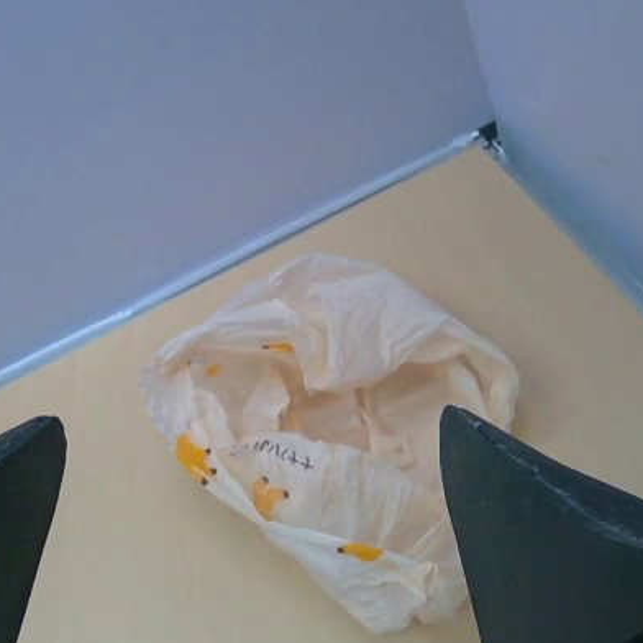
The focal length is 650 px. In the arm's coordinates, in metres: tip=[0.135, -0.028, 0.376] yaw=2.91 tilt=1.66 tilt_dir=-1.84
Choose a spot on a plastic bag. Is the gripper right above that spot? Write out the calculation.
Plastic bag: at (299, 402)
Going straight down, the gripper lands: below the picture
Offset right in the picture ≈ -0.115 m
Offset up in the picture ≈ 0.284 m
Picture right, in the arm's axes = (cos(yaw), sin(yaw)) = (cos(2.91), sin(2.91)) = (-0.973, 0.230)
Picture up, in the arm's axes = (-sin(yaw), cos(yaw)) = (-0.230, -0.973)
Move = offset right * picture right + offset up * picture up = -0.115 * (-0.973, 0.230) + 0.284 * (-0.230, -0.973) = (0.047, -0.303) m
Target = tip + move = (0.135, -0.028) + (0.047, -0.303) = (0.182, -0.331) m
Distance to move = sqrt(0.047^2 + (-0.303)^2) = 0.307 m
Lined up (within 0.02 m)? 0.307 >= 0.02, so no
